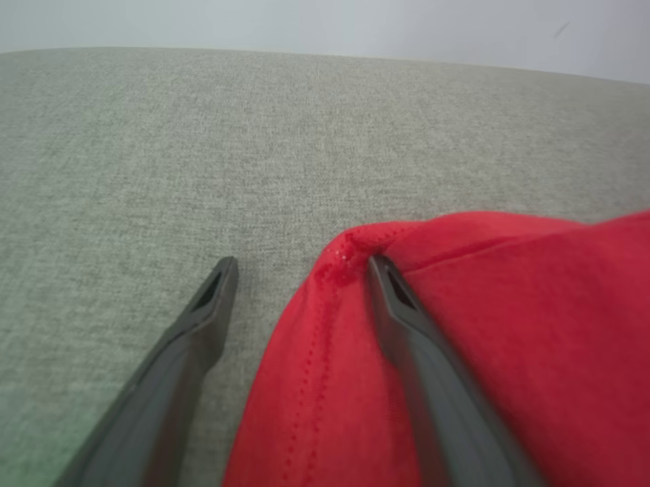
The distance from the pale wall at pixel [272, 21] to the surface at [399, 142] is 31 cm.
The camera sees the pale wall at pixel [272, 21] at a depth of 36 cm.
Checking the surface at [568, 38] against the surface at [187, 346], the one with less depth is the surface at [187, 346].
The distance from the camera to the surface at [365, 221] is 11 cm.
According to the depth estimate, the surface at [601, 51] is 41 cm from the camera.
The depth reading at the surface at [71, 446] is 6 cm.
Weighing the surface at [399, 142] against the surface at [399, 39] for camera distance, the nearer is the surface at [399, 142].
